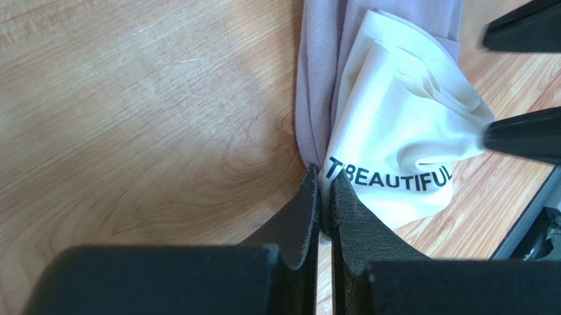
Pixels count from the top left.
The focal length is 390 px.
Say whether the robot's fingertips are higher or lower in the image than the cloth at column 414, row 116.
lower
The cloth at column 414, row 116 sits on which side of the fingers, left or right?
right
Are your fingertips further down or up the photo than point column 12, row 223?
up
